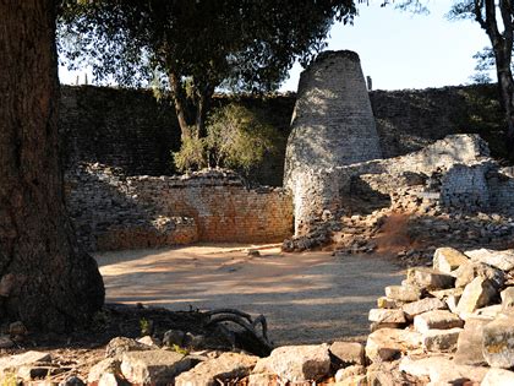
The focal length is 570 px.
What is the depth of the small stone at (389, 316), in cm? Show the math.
Endpoints: (368, 315), (405, 316)
Actual size ≈ 23.8 cm
Size in the image = √((405 − 368)² + (316 − 315)²) = 37 px
Distance = focal length × actual size / size in the image = 570 × 23.8 / 37 = 366.6 cm
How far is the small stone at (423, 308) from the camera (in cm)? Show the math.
Endpoints: (404, 313), (443, 301)
Actual size ≈ 25.3 cm
Size in the image = √((443 − 404)² + (313 − 301)²) = 41 px
Distance = focal length × actual size / size in the image = 570 × 25.3 / 41 = 351.7 cm
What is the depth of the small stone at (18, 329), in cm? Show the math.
Endpoints: (8, 330), (27, 330)
Actual size ≈ 14.5 cm
Size in the image = 27 − 8 = 19 px
Distance = focal length × actual size / size in the image = 570 × 14.5 / 19 = 435.0 cm
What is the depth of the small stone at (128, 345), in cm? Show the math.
Endpoints: (106, 356), (151, 345)
Actual size ≈ 30.5 cm
Size in the image = √((151 − 106)² + (356 − 345)²) = 46 px
Distance = focal length × actual size / size in the image = 570 × 30.5 / 46 = 377.9 cm
